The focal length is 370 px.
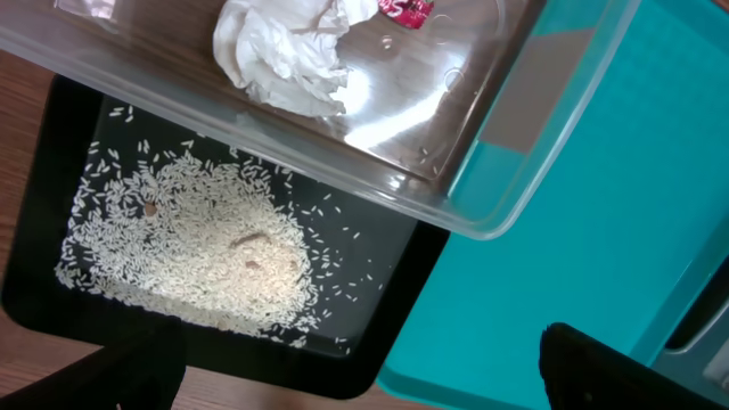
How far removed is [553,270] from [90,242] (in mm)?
395

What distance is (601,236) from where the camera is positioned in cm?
35.3

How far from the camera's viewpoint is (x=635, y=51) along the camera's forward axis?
30.6 centimetres

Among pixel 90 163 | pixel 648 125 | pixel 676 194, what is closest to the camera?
pixel 90 163

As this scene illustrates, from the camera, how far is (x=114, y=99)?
0.249m

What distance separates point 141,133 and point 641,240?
1.479 ft

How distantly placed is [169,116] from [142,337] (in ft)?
0.412

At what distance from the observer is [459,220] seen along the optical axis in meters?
0.218

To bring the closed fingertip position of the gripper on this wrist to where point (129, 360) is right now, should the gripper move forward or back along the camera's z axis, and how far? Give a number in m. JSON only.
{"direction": "back", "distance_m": 0.023}

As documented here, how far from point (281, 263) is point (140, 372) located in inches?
8.79

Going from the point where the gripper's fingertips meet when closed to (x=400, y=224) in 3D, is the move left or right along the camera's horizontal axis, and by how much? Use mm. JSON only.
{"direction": "right", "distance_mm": 30}

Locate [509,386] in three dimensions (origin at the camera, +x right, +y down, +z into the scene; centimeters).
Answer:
(15.2, 19.1, 38.8)

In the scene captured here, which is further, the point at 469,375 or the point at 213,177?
the point at 469,375

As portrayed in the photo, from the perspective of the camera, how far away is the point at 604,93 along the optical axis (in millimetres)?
313

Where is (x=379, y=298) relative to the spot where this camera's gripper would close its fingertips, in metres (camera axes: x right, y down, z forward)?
(0.013, 0.049, 0.234)

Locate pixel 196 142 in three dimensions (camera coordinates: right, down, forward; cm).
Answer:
(-12.2, -4.6, 26.6)

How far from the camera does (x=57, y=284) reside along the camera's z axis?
276mm

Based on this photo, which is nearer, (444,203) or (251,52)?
(251,52)

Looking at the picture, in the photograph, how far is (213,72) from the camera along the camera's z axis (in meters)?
0.256

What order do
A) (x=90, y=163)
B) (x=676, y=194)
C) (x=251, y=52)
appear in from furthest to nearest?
(x=676, y=194) > (x=90, y=163) > (x=251, y=52)

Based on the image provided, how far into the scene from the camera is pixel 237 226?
0.939 feet

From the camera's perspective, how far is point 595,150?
32.6cm

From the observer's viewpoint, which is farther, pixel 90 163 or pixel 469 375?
pixel 469 375

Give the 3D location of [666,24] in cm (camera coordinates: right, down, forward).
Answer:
(25.0, -15.1, 30.5)

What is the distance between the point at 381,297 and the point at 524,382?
197 mm

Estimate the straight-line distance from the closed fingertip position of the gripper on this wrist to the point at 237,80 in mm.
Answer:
178

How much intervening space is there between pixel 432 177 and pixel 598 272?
20.7cm
